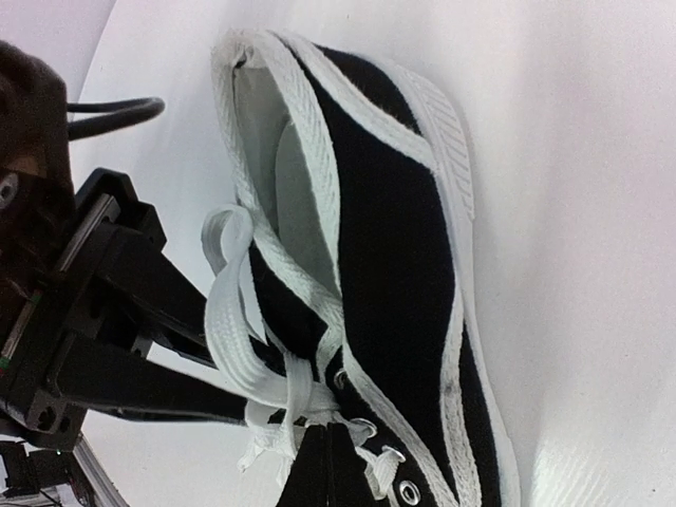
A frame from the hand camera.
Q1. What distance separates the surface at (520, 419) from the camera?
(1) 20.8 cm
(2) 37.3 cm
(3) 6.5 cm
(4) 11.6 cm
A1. (4) 11.6 cm

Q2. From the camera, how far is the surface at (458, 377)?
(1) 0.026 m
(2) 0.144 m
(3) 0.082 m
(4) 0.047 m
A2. (3) 0.082 m

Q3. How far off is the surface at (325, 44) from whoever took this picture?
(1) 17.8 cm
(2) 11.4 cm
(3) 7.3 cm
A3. (1) 17.8 cm

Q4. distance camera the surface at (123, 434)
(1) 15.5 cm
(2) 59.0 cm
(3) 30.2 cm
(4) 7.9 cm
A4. (3) 30.2 cm

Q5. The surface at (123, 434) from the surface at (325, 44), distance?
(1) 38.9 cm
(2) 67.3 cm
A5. (1) 38.9 cm

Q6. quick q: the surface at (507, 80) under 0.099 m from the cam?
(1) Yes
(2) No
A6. (2) No

